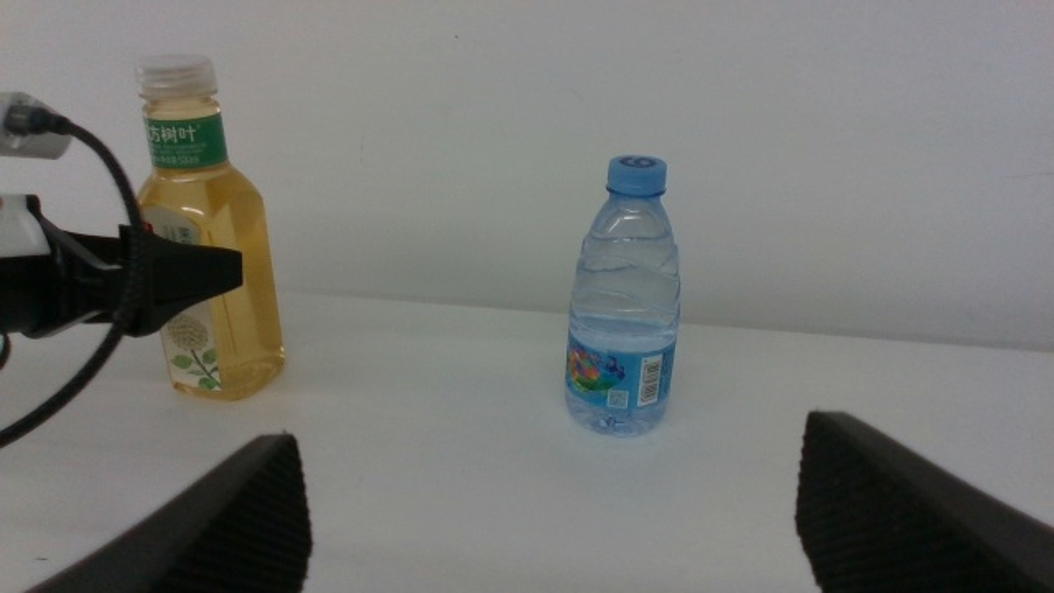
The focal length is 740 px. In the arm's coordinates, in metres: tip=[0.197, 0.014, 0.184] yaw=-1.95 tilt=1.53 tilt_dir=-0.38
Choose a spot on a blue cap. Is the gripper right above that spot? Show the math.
Blue cap: at (634, 172)
Spot straight below the gripper: below the picture
Error right in the picture: about 0.055 m
Error up in the picture: about 0.323 m
Picture right, in the arm's axes = (cos(yaw), sin(yaw)) = (cos(-1.95), sin(-1.95)) = (-0.370, -0.929)
Picture up, in the arm's axes = (-sin(yaw), cos(yaw)) = (0.929, -0.370)
Move = error right * picture right + error up * picture up = 0.055 * (-0.370, -0.929) + 0.323 * (0.929, -0.370) = (0.280, -0.171) m
Target = tip + move = (0.197, 0.014) + (0.280, -0.171) = (0.477, -0.157) m
Length of the move = sqrt(0.280^2 + (-0.171)^2) = 0.328 m
Lined up (within 0.02 m)? 0.328 >= 0.02, so no
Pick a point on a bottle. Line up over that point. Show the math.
Bottle: at (200, 198)
Spot straight below the gripper: below the picture
Error right in the picture: about -0.193 m
Error up in the picture: about 0.318 m
Picture right, in the arm's axes = (cos(yaw), sin(yaw)) = (cos(-1.95), sin(-1.95)) = (-0.370, -0.929)
Picture up, in the arm's axes = (-sin(yaw), cos(yaw)) = (0.929, -0.370)
Move = error right * picture right + error up * picture up = -0.193 * (-0.370, -0.929) + 0.318 * (0.929, -0.370) = (0.367, 0.062) m
Target = tip + move = (0.197, 0.014) + (0.367, 0.062) = (0.564, 0.076) m
Length of the move = sqrt(0.367^2 + 0.062^2) = 0.372 m
Lined up before moving (within 0.02 m)? 0.372 >= 0.02, so no
